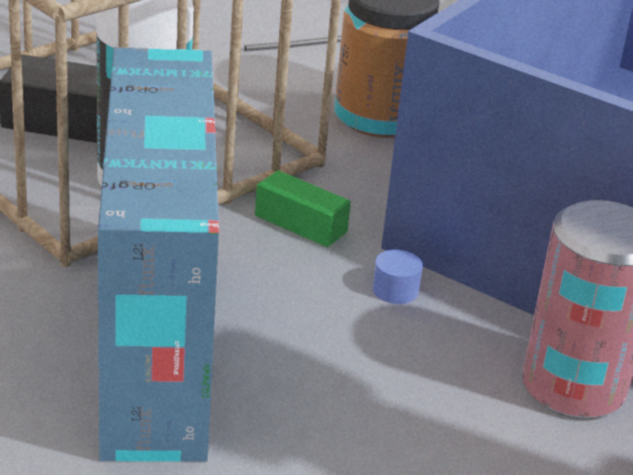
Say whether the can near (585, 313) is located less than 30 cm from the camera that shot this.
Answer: No.
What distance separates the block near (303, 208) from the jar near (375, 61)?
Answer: 16.4 cm.
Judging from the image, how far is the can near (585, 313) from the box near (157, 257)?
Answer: 25.8 cm.
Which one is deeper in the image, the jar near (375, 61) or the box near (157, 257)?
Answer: The jar.
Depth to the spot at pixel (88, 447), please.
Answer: 81.3 cm.
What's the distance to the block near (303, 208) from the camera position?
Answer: 99.9 cm.
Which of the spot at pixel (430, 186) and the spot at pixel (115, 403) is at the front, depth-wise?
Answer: The spot at pixel (115, 403).
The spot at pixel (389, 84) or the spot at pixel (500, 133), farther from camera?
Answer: The spot at pixel (389, 84).
